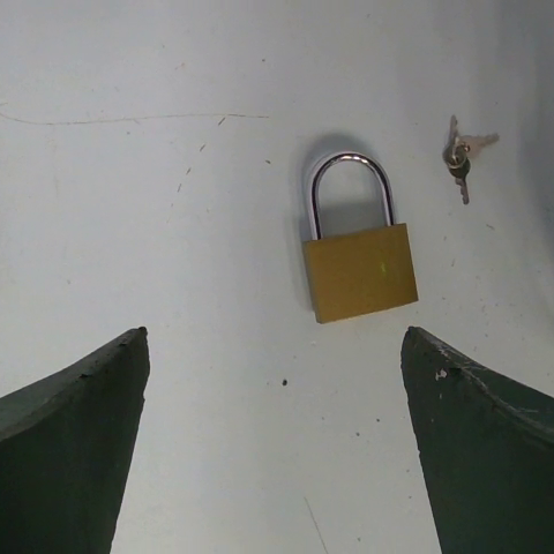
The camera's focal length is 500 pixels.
Input: From the camera's view, does the silver shackle add to the count of things on the gripper's left side?
(1) yes (2) no
Output: (2) no
Input: If the robot must leave behind whichever item appears nearer the bottom of the photo, which of the silver shackle or the brass padlock does it take?
(1) the silver shackle (2) the brass padlock
Output: (1) the silver shackle
Input: If the gripper was sweeping rightward in the camera view to line up with the silver shackle and stopped now, which describes its error, overshot or stopped short?
(1) stopped short (2) overshot
Output: (1) stopped short
